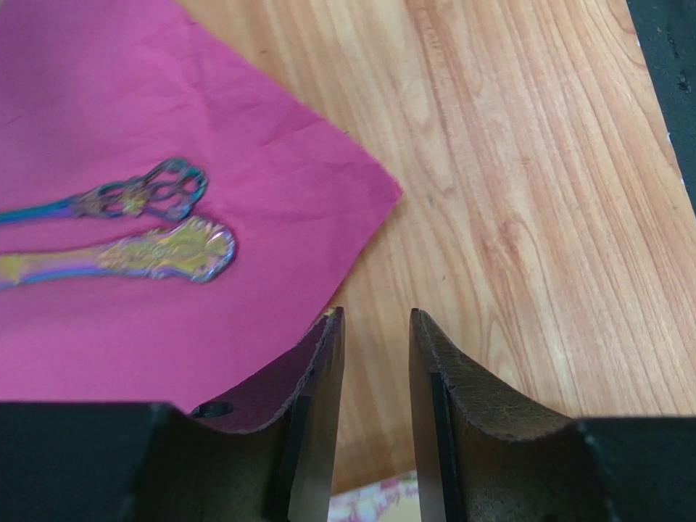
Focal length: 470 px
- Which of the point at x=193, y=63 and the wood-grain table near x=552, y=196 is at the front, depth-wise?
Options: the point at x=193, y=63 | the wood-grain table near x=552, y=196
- the wood-grain table near x=552, y=196
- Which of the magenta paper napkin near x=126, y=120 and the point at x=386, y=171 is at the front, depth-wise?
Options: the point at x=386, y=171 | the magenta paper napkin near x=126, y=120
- the point at x=386, y=171
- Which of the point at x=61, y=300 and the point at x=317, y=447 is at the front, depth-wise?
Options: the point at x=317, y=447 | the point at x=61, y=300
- the point at x=317, y=447
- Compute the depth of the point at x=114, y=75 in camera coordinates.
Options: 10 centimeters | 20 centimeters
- 20 centimeters
